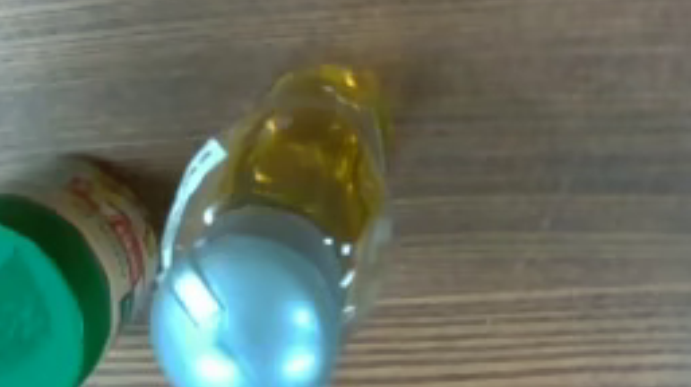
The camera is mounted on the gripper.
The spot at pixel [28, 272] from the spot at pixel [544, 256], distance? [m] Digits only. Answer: 0.169
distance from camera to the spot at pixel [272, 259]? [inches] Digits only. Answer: 5.4
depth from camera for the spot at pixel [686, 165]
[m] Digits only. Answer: 0.293
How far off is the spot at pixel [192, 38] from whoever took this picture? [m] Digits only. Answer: 0.290
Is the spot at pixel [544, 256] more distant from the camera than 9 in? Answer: yes
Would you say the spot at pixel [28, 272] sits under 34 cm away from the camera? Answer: yes
